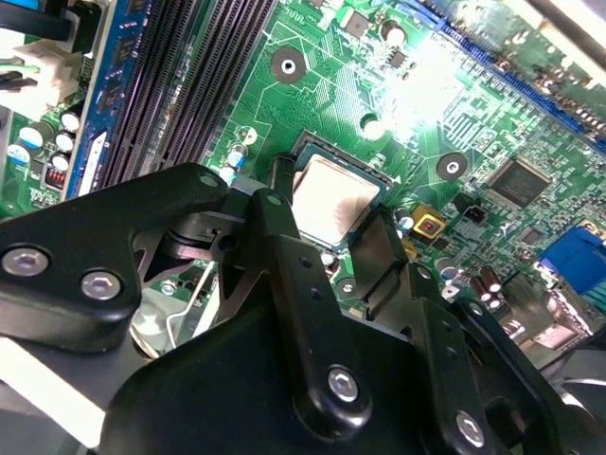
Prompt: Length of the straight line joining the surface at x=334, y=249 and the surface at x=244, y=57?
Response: 8.7 centimeters

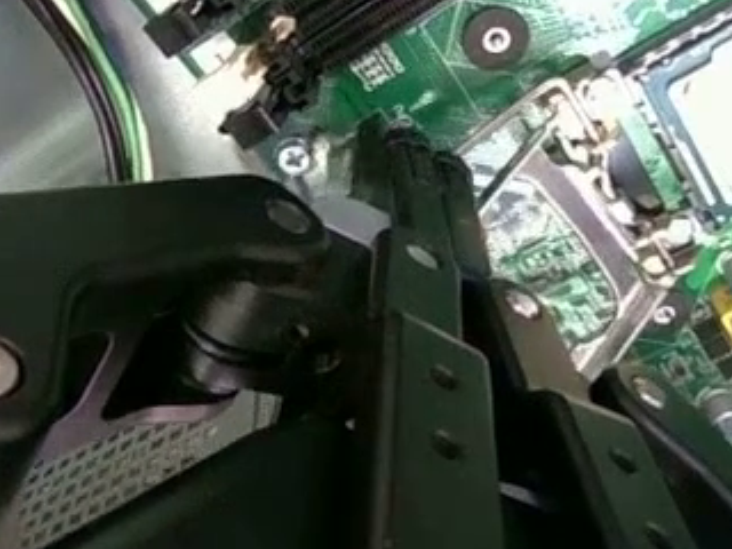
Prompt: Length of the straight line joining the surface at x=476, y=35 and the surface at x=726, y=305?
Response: 8.0 centimeters

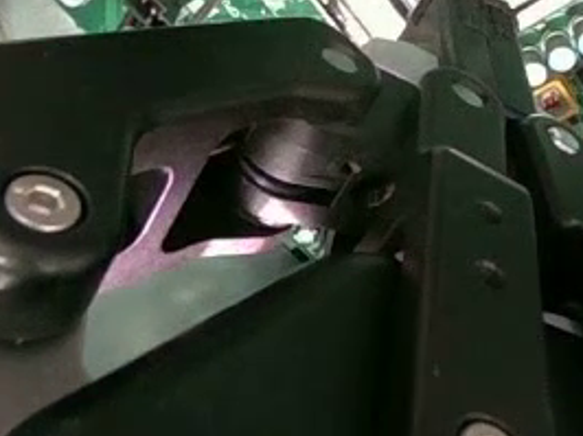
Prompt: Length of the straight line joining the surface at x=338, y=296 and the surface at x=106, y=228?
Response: 2.2 centimeters

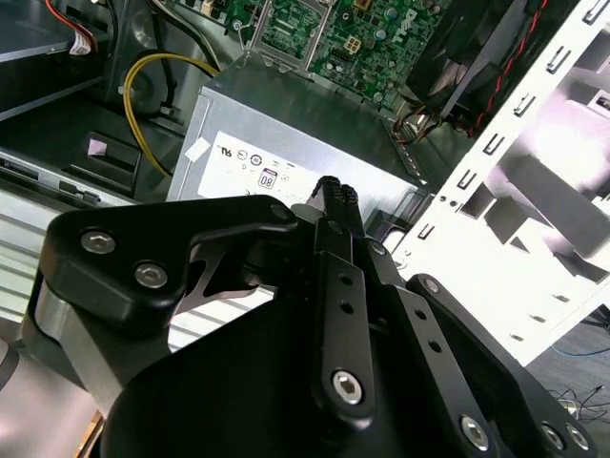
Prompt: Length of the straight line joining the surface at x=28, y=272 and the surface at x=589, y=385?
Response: 237.8 centimeters

